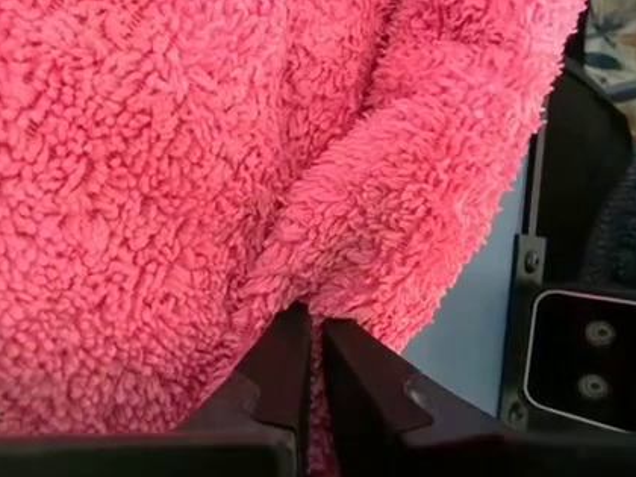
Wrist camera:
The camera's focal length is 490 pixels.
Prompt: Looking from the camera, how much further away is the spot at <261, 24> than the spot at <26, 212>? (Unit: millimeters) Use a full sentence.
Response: The distance from the camera to the spot at <261, 24> minus the distance to the spot at <26, 212> comes out to 24 millimetres.

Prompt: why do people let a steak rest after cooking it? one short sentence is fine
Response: resting helps the meat hold onto its juices when you cut it.

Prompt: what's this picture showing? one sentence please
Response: it's a close-up of a gripper's dark fingers at a fluffy pink cloth, with a pale blue-grey surface and some black hardware off to the right.

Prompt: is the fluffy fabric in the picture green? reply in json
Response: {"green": false, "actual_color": "pink"}

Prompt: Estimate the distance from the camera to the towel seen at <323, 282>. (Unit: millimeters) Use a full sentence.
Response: The range from the camera to the towel seen at <323, 282> is 105 millimetres.

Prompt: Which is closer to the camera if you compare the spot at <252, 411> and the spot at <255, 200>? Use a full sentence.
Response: Of the spot at <252, 411> and the spot at <255, 200>, nearest the camera position is the spot at <252, 411>.

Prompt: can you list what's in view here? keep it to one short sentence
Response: a fluffy pink cloth, dark gripper fingers, a light blue-grey surface, and a black object with two round metal bits on it.

